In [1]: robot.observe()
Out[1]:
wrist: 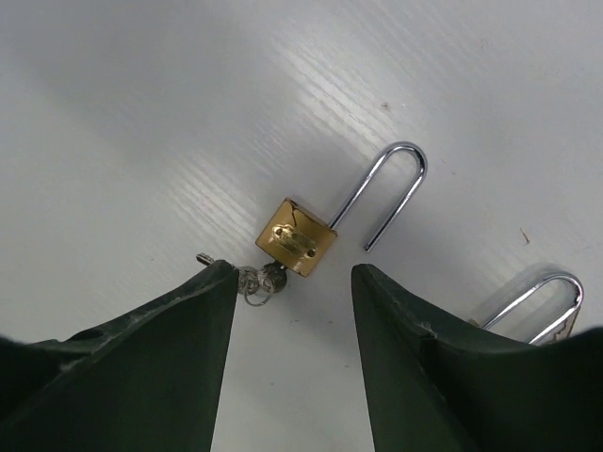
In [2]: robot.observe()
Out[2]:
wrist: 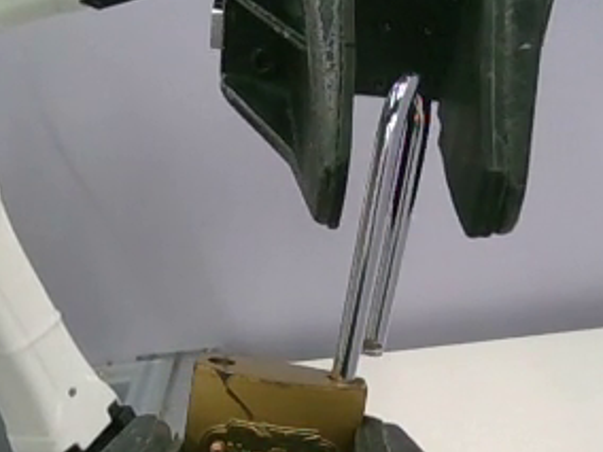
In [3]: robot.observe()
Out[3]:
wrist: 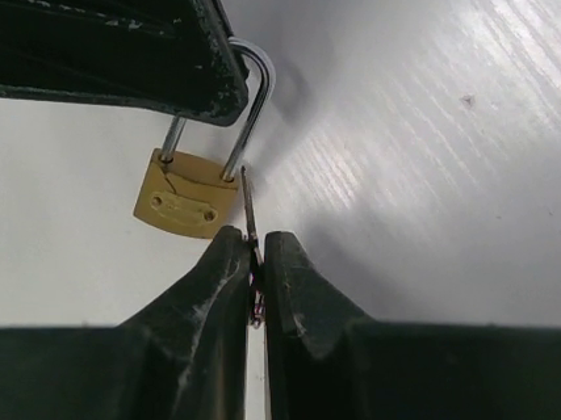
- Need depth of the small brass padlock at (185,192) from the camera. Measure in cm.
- About 17.0cm.
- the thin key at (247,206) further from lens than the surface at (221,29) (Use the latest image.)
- Yes.
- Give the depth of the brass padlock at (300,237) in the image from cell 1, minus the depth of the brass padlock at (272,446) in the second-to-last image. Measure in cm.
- 3.8cm.
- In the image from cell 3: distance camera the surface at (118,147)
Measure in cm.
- About 21.1cm.
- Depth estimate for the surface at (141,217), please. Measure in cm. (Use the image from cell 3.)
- About 17.6cm.
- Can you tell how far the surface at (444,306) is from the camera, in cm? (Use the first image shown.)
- About 18.5cm.
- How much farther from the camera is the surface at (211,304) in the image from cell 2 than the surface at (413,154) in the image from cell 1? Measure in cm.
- 68.2cm.
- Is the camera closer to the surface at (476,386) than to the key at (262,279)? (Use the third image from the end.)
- Yes.
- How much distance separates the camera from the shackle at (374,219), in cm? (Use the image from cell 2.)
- About 14.7cm.
